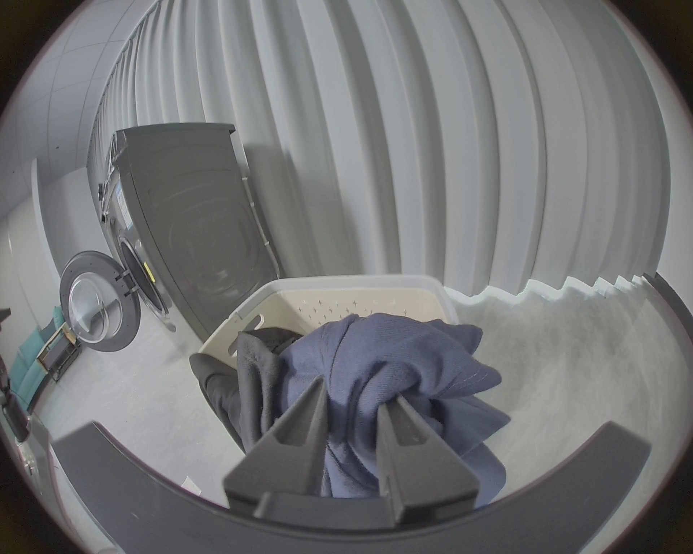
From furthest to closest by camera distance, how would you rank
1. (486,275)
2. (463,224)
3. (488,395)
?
(486,275) → (463,224) → (488,395)

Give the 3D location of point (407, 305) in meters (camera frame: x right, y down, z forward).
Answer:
(0.107, 0.052, 0.328)

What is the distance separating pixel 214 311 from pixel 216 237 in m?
0.219

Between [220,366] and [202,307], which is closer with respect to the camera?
[220,366]

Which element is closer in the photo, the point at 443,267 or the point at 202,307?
the point at 202,307

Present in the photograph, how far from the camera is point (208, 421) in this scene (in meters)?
0.442

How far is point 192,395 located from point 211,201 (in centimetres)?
73.9

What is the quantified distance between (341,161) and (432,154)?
0.323 metres

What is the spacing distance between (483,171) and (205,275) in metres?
0.903

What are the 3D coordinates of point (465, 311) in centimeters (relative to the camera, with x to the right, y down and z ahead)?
(47.4, 14.1, 67.8)

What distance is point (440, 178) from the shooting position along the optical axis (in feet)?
1.840

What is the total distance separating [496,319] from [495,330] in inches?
2.41

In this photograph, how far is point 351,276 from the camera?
0.369m

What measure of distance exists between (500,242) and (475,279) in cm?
17.7

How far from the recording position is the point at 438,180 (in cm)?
56.2

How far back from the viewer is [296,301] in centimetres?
42.4

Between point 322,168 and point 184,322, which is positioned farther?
point 322,168

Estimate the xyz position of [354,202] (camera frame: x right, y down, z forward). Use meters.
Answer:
(0.025, -0.288, 0.699)

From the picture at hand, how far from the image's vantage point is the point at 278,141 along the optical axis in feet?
2.154

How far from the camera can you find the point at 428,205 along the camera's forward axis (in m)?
0.586

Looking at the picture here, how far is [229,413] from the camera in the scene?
175 mm

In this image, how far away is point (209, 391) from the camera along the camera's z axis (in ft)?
0.625

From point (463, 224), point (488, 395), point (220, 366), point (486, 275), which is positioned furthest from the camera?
point (486, 275)
